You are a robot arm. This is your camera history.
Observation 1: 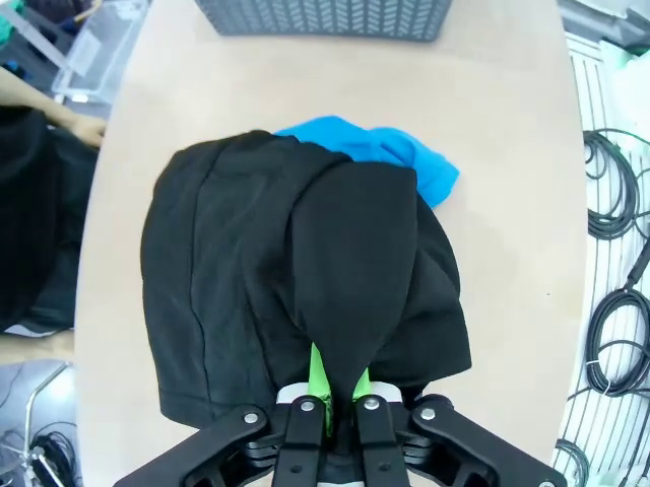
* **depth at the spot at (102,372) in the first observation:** 37 centimeters
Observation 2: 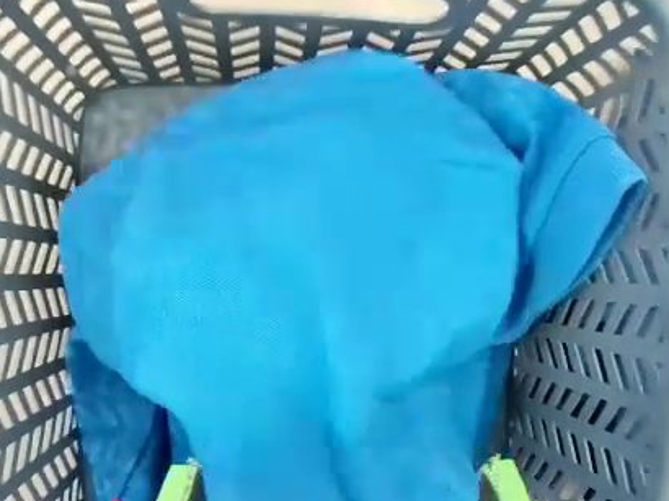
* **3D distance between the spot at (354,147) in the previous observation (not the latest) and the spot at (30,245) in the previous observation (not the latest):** 47 centimeters
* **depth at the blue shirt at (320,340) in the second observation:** 18 centimeters
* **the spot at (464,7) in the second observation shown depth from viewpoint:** 18 centimeters
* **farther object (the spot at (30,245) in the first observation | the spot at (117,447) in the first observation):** the spot at (30,245) in the first observation
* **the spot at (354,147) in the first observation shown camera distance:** 31 centimeters
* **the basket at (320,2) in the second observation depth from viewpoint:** 18 centimeters
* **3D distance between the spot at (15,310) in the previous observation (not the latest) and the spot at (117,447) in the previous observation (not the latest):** 26 centimeters
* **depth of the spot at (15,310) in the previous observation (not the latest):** 40 centimeters
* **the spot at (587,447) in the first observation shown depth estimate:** 44 centimeters
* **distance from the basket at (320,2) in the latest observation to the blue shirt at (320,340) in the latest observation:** 11 centimeters
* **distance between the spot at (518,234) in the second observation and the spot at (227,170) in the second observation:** 10 centimeters
